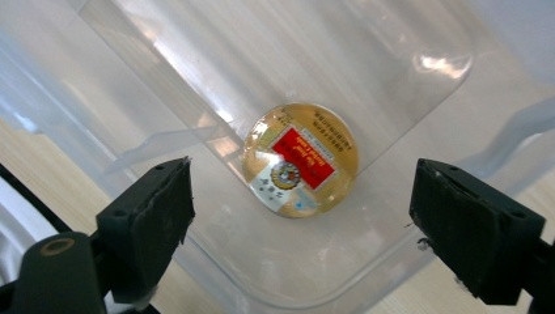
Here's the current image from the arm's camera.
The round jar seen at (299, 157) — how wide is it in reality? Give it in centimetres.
6.7 centimetres.

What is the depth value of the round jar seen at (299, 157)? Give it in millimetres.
166 millimetres.

